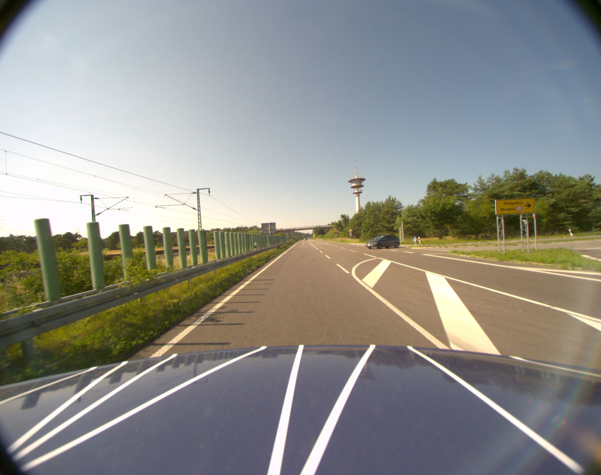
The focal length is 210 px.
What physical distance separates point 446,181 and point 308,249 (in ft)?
195

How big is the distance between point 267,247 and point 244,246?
316 inches

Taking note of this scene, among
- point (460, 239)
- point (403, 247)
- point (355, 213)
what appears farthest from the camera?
point (355, 213)

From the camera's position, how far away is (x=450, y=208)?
31.2 metres

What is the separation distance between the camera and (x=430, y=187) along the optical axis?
6566 cm

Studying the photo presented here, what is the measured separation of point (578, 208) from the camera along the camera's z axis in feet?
115

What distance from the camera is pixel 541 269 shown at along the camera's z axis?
8.79 m

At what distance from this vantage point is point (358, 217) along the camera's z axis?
62990mm

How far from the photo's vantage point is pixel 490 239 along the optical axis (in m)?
35.4

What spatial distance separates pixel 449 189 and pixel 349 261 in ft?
205

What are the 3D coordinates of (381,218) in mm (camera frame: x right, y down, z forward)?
(21658, -5796, 57434)

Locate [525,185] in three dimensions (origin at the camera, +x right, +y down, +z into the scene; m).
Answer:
(39.09, -9.40, 36.83)

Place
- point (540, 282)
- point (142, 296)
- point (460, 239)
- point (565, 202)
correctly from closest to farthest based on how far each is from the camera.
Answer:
point (142, 296)
point (540, 282)
point (460, 239)
point (565, 202)

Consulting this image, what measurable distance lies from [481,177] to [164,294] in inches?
1865

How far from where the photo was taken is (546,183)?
126 ft

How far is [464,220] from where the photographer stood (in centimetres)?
3271

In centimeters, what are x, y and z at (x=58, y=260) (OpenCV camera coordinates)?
(-688, 58, 597)

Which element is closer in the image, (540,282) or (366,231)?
(540,282)

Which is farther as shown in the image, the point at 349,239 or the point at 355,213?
the point at 355,213

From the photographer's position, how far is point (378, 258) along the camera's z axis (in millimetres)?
14644

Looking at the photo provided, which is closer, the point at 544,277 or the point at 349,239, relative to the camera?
the point at 544,277

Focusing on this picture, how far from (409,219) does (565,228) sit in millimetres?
24979

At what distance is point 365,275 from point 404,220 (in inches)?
1237
